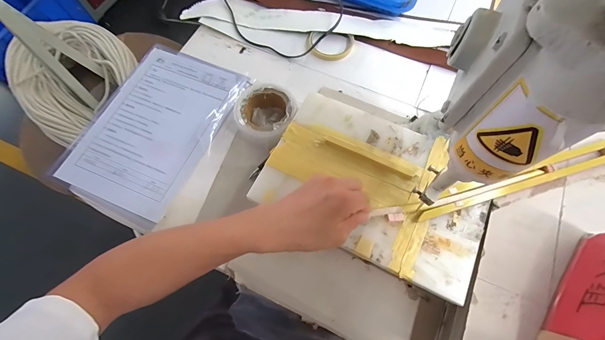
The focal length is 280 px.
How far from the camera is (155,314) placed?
0.56 metres

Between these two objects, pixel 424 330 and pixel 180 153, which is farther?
pixel 180 153

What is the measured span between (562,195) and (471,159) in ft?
0.85

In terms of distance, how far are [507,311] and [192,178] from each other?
1.512 feet

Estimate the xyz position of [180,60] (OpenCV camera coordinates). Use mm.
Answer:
(-237, -213, 545)

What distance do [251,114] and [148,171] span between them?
0.19 m

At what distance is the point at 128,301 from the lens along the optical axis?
0.991ft

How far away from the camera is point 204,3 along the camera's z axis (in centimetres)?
57.8

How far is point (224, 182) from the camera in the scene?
0.46m

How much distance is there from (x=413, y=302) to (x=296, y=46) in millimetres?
487

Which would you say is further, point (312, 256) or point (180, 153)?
point (180, 153)

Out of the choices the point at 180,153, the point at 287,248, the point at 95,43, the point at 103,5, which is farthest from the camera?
the point at 103,5

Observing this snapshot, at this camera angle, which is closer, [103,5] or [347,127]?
[347,127]

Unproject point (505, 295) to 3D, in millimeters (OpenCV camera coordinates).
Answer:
(241, 149, 331)

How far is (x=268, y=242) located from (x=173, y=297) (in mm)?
423

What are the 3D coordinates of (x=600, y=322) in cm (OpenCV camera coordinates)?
(28.4, 14.5, 26.6)

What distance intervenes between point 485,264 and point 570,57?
286 millimetres

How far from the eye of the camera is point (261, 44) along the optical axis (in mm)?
560

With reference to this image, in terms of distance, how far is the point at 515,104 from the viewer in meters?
0.17

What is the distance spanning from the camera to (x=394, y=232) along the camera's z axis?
1.185 feet

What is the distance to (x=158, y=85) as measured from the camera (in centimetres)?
52.3

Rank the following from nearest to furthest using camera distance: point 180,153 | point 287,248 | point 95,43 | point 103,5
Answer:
point 287,248
point 180,153
point 95,43
point 103,5

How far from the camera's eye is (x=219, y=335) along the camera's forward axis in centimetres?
51.5
